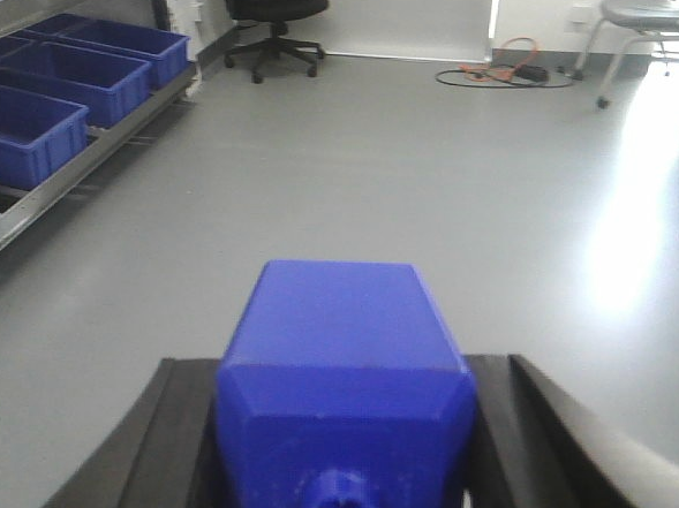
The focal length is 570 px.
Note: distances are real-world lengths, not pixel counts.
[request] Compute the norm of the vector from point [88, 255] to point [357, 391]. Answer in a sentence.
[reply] Taking depth into account, point [88, 255] and point [357, 391] are 6.6 ft apart.
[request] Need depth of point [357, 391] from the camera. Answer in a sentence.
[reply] The distance between the lens and point [357, 391] is 0.3 ft.
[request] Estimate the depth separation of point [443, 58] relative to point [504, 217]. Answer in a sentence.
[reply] The front-to-back separation from point [504, 217] back to point [443, 58] is 4.8 ft.
